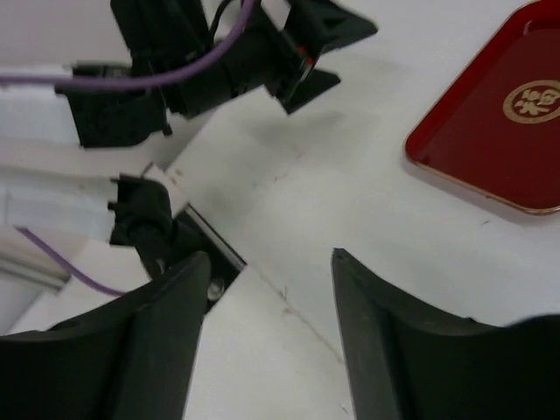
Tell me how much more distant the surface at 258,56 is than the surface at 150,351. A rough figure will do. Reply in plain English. The surface at 258,56 sits deeper in the scene than the surface at 150,351, by 24 centimetres.
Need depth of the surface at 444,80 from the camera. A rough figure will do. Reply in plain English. Measured from the camera, the surface at 444,80 is 41 centimetres away.
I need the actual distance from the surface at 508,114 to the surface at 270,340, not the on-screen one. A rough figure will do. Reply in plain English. The distance of the surface at 508,114 from the surface at 270,340 is about 34 centimetres.
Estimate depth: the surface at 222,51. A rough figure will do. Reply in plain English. The z-distance from the camera to the surface at 222,51 is 29 centimetres.
